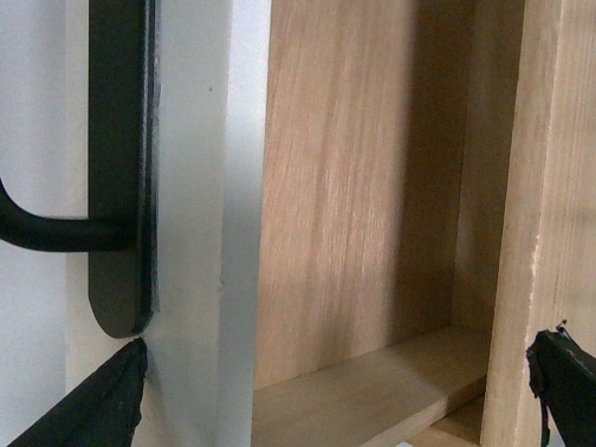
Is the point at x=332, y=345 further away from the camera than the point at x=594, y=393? Yes
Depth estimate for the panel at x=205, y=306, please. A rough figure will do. Approximately 8 centimetres
